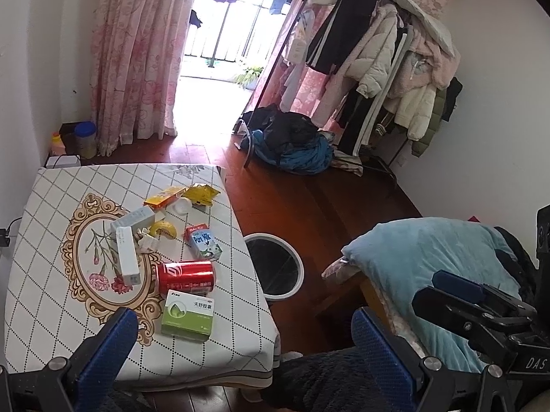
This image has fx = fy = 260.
If you stretched a string from the green box at column 187, row 315 straight to the bin at column 276, row 266, how long would it be?
A: 123.8 cm
B: 267.7 cm
C: 579.2 cm
D: 57.2 cm
D
Can you estimate how wide the green box actually is?
A: 30.7 cm
B: 8.8 cm
C: 16.4 cm
D: 57.5 cm
B
how far away is the desk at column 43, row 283 from the camera in this shot
A: 137.4 cm
B: 74.4 cm
C: 40.2 cm
C
